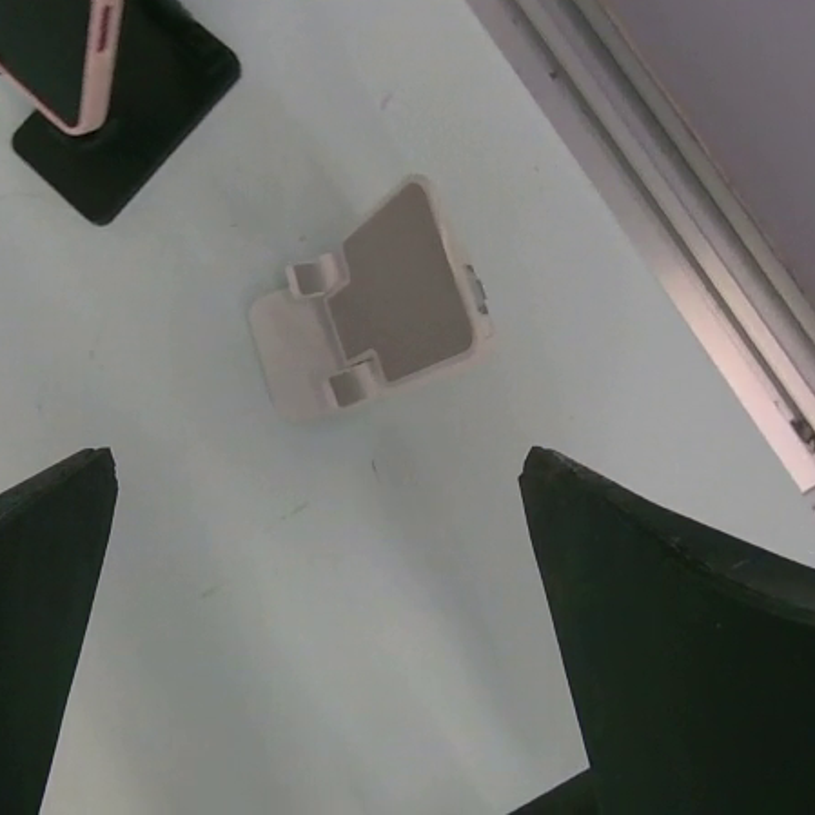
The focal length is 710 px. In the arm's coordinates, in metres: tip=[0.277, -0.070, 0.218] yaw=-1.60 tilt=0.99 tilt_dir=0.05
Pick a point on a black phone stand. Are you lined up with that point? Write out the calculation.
Black phone stand: at (175, 69)
Where the gripper would land if it went straight down: (374, 459)
Offset right in the picture ≈ -0.099 m
Offset up in the picture ≈ 0.199 m
Picture right, in the arm's axes = (cos(yaw), sin(yaw)) = (cos(-1.60), sin(-1.60)) = (-0.029, -1.000)
Picture up, in the arm's axes = (-sin(yaw), cos(yaw)) = (1.000, -0.029)
Move = offset right * picture right + offset up * picture up = -0.099 * (-0.029, -1.000) + 0.199 * (1.000, -0.029) = (0.202, 0.093) m
New position = tip + move = (0.277, -0.070) + (0.202, 0.093) = (0.479, 0.023) m
Length of the move = sqrt(0.202^2 + 0.093^2) = 0.222 m
Lined up (within 0.02 m)? 0.222 >= 0.02, so no
